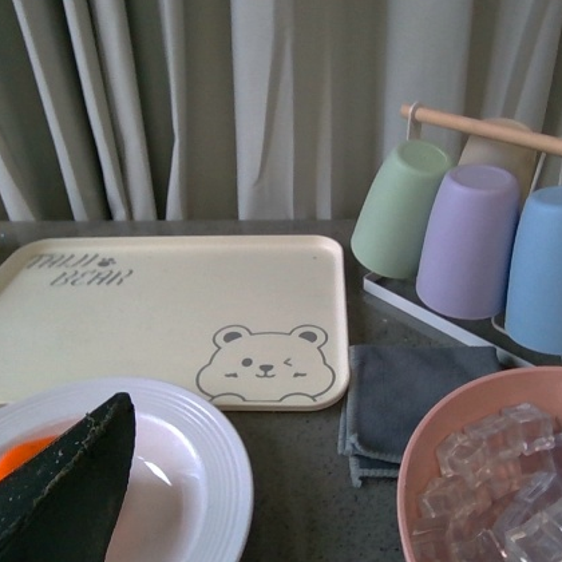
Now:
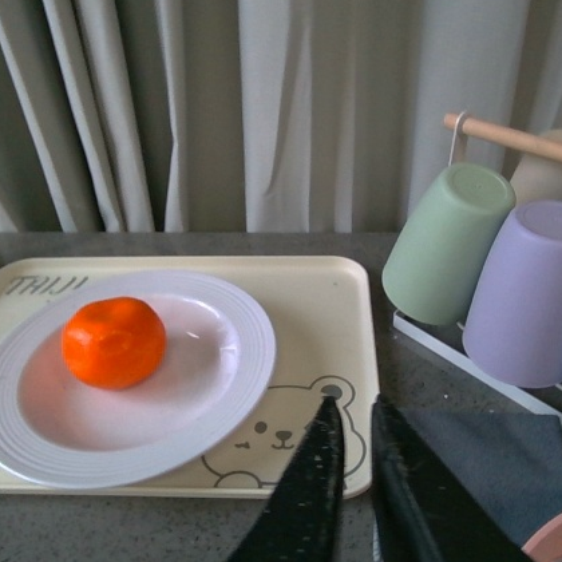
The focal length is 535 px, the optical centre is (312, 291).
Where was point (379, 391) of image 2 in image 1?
[347, 333]
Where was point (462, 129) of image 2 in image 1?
[415, 116]
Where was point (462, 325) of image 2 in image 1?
[416, 276]
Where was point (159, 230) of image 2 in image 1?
[161, 219]
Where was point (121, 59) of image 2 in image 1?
[130, 65]
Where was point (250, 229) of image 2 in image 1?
[242, 217]
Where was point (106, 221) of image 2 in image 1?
[113, 210]
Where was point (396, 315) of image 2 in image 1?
[366, 278]
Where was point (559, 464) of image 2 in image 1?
hidden
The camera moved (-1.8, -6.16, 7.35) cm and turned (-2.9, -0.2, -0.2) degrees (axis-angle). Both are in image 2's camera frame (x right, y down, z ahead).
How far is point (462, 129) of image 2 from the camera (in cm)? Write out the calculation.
Same point in image 1: (415, 116)
Lens distortion: small
Corrected for the turn = (415, 116) rotated by (2.9, 0.2, 0.2) degrees = (419, 86)
Disparity in x = 419 - 462 = -43 px
Pixels from centre = 419 - 312 = 107 px
Depth = (focal length * move right - pixels from centre * move ahead) / disparity = (535 * (-1.8) - 107 * 7.35) / (-43) = (-963 - 786.45) / (-43) = -1749.45 / (-43) = 40.7 cm
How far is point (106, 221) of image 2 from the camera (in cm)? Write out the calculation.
Same point in image 1: (113, 210)
Lens distortion: small
Corrected for the turn = (113, 210) rotated by (2.9, 0.2, 0.2) degrees = (114, 181)
Disparity in y = 181 - 221 = -40 px
Pixels from centre = 181 - 291 = -110 px
Depth = (focal length * move down - pixels from centre * move ahead) / disparity = (535 * (-6.16) - (-110) * 7.35) / (-40) = (-3295.6 - (-808.5)) / (-40) = -2487.1 / (-40) = 62.2 cm
